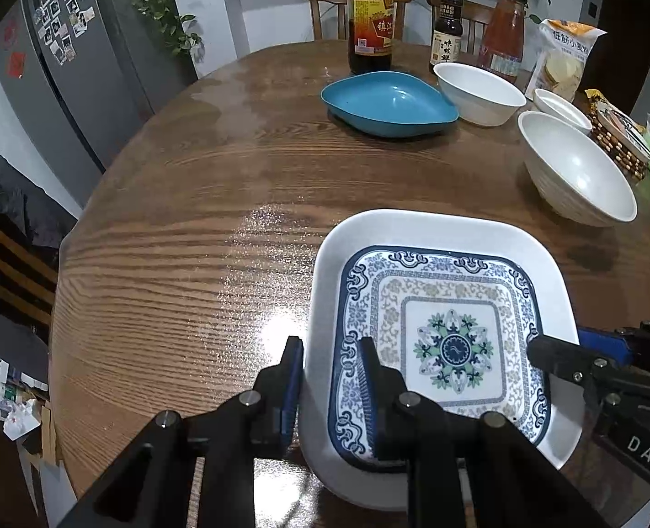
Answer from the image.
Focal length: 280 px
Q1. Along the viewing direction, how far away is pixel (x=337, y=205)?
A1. ~201 millimeters

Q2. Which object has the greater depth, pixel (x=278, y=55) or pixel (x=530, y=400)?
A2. Pixel (x=278, y=55)

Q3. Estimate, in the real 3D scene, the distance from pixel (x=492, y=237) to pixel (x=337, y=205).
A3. ~110 millimeters

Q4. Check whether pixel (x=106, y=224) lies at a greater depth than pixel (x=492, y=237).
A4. Yes

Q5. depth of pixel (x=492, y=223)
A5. ~141 millimeters

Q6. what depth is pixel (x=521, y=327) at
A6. ~122 millimeters

